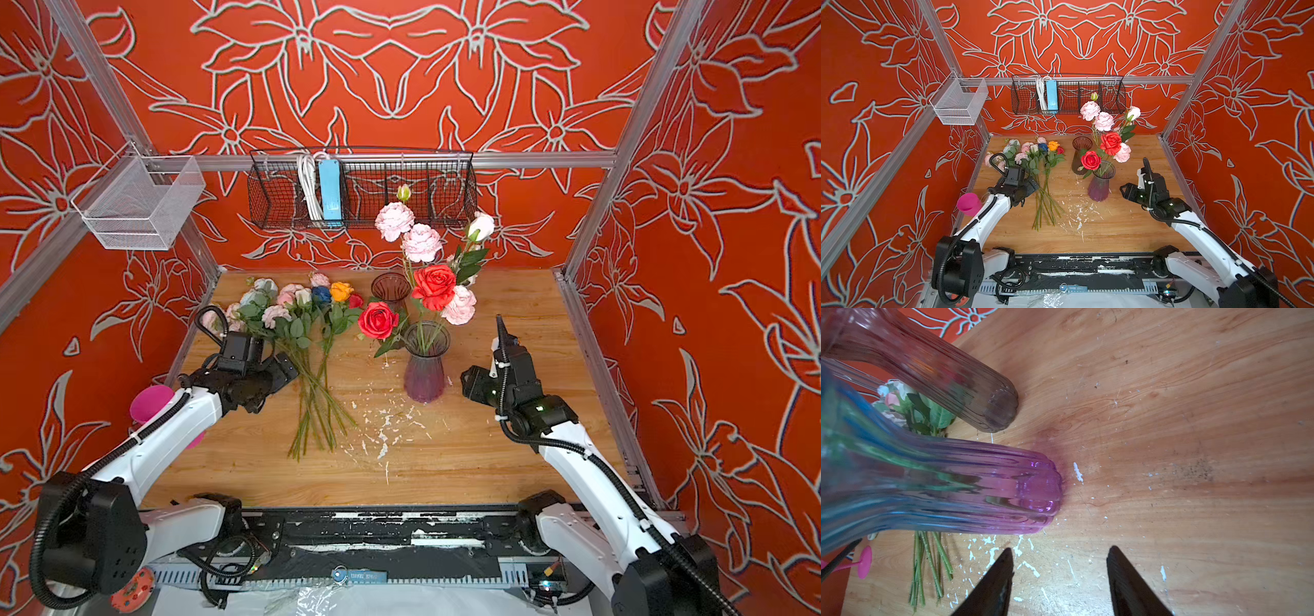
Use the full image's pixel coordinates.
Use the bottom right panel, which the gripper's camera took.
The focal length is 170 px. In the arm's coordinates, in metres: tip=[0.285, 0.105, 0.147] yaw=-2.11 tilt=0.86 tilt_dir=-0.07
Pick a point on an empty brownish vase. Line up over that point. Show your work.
Empty brownish vase: at (955, 382)
Spot straight below the gripper: (1112, 529)
Offset right in the image ≈ -0.169 m
Offset up in the image ≈ 0.177 m
Image right, in the arm's axes = (cos(yaw), sin(yaw)) = (cos(-2.11), sin(-2.11)) = (-0.513, -0.858)
Image up, in the arm's axes = (-sin(yaw), cos(yaw)) = (0.858, -0.513)
Move = offset right · image right + offset up · image up = -0.169 · (-0.513, -0.858) + 0.177 · (0.858, -0.513) = (0.239, 0.054) m
New position = tip + move = (0.285, 0.105) + (0.239, 0.054) = (0.524, 0.159) m
Length of the move = √(0.239² + 0.054²) = 0.245 m
Lined up before moving (within 0.02 m)? 0.245 ≥ 0.02, so no
